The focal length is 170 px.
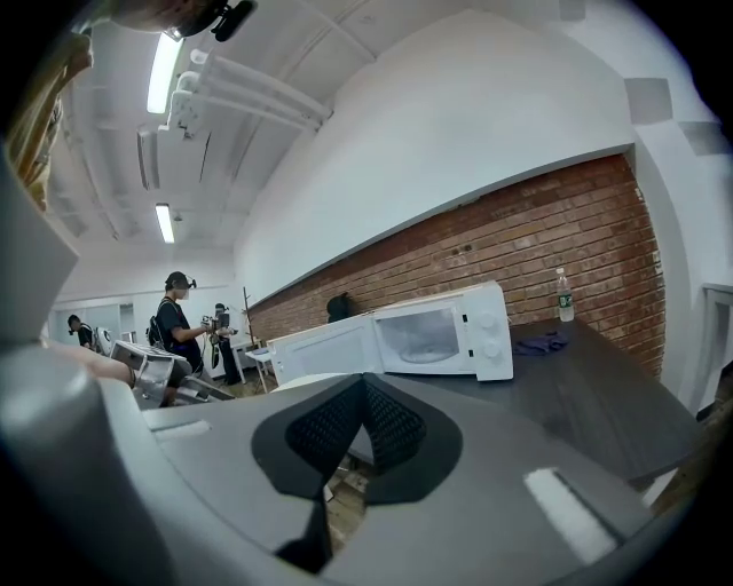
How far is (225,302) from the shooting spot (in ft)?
12.036

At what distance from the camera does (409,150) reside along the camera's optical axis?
33.02 inches

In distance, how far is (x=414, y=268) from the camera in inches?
41.58

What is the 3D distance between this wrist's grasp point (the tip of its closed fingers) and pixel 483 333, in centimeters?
42.1

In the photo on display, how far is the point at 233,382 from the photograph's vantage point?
8.830 feet

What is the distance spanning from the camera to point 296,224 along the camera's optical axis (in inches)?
65.15

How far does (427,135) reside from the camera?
29.77 inches

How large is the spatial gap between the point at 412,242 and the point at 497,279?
1.752 ft

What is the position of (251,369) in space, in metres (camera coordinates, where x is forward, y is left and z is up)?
(3.250, 2.575, -1.768)

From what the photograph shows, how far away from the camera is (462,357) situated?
0.462 metres

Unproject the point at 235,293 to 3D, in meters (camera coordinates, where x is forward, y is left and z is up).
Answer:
(3.899, 3.440, -0.094)

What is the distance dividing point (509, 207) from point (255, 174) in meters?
3.005

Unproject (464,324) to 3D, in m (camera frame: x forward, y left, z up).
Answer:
(0.450, -0.277, -0.098)

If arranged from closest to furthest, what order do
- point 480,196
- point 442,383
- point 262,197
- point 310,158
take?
1. point 442,383
2. point 480,196
3. point 310,158
4. point 262,197

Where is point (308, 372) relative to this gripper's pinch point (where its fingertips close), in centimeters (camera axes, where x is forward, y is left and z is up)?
(33.5, 15.5, -17.7)

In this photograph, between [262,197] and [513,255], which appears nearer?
[513,255]

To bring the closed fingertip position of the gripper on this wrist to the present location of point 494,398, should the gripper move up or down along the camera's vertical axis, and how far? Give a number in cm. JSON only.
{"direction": "down", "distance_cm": 21.2}

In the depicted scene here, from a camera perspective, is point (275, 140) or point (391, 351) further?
point (275, 140)

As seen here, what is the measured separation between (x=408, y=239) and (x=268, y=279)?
2047 millimetres

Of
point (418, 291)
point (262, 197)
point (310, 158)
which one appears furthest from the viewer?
point (262, 197)

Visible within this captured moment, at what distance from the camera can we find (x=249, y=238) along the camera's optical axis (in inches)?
111.71

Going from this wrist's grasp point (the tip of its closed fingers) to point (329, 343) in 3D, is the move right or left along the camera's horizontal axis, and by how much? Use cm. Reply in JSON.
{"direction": "left", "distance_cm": 10.8}

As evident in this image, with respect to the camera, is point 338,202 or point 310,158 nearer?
point 338,202

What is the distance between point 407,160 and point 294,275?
4.790 ft

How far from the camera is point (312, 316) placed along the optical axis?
1.834 metres

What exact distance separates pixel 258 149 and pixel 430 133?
2.149m

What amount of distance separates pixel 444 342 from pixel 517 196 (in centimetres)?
81.7
